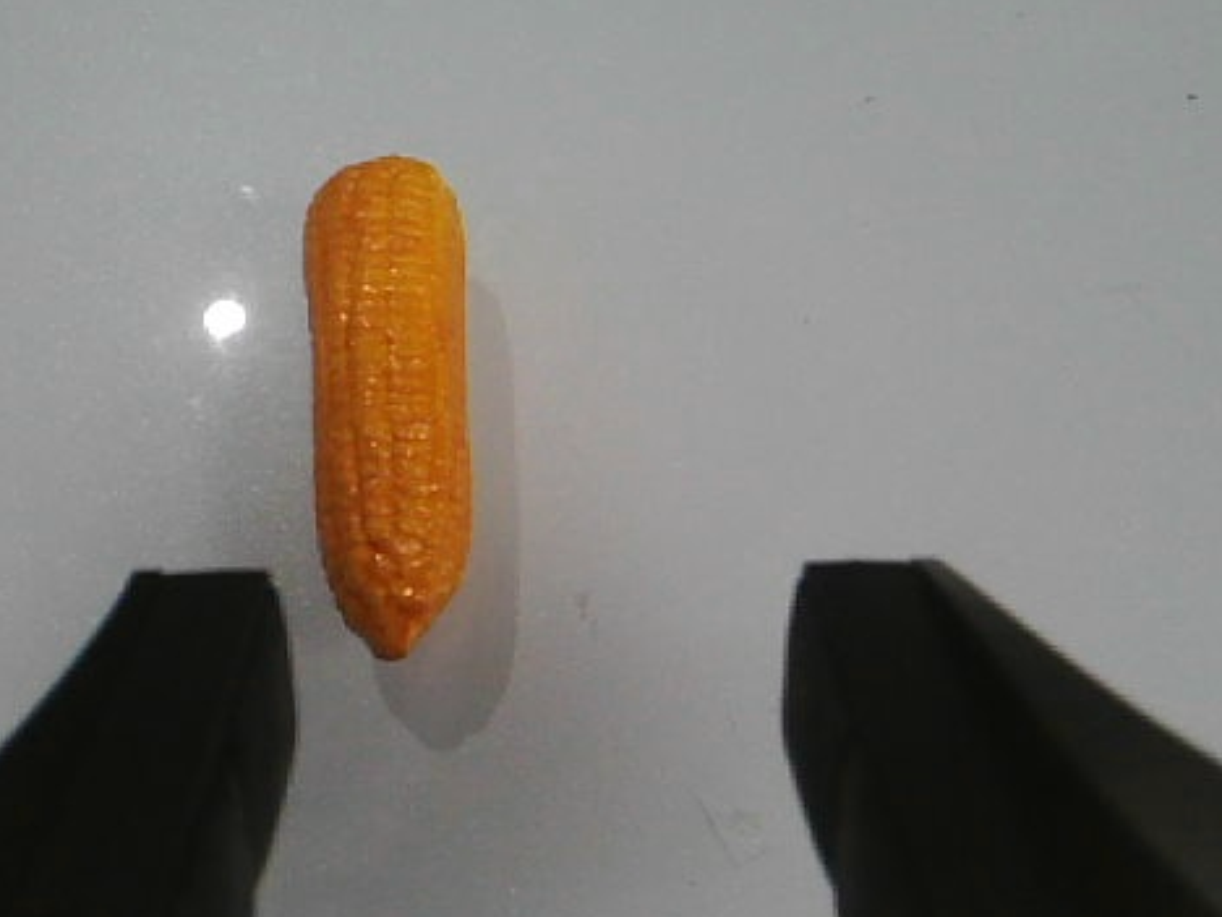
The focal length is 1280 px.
In real life, the corn is about 5.2 inches long.
The z-distance from the camera to the corn is 13.3 inches.
The corn measures 1.5 inches across.
